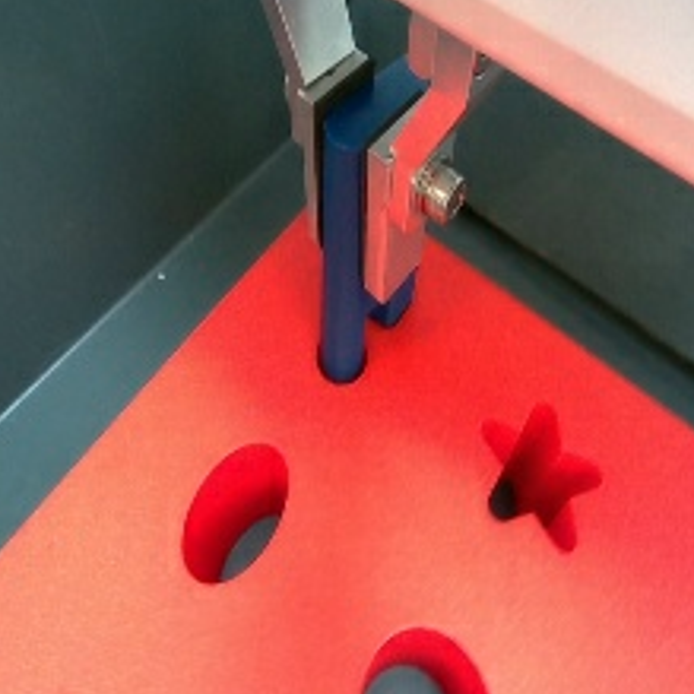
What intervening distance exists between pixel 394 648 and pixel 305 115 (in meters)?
0.11

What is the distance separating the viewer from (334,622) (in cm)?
13.2

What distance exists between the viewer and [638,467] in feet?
0.50

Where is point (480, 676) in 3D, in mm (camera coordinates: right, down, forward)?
(34, 64, 127)

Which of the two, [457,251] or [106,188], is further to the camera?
[457,251]

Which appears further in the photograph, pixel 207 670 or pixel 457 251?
pixel 457 251

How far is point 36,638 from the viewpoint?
0.438ft

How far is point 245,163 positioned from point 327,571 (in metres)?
0.20

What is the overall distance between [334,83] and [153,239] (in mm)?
164

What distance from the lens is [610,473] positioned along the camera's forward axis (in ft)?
0.50

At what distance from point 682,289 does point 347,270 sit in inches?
6.77

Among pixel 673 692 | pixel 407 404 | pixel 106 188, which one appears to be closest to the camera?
pixel 673 692

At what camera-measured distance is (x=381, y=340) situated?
175 millimetres

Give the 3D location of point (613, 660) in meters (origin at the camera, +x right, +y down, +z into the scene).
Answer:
(0.069, 0.061, 0.128)

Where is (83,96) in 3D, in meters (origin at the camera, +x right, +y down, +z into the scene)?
(-0.114, -0.081, 0.209)

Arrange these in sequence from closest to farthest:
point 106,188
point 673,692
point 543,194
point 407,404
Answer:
point 673,692
point 407,404
point 106,188
point 543,194

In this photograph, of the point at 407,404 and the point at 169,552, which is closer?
the point at 169,552

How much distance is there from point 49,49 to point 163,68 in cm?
5.0

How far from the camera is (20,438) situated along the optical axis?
8.43 inches

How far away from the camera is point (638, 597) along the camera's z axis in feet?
0.45

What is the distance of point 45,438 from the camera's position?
214 millimetres

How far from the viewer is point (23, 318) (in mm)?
217

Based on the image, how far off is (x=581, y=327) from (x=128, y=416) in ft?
0.67
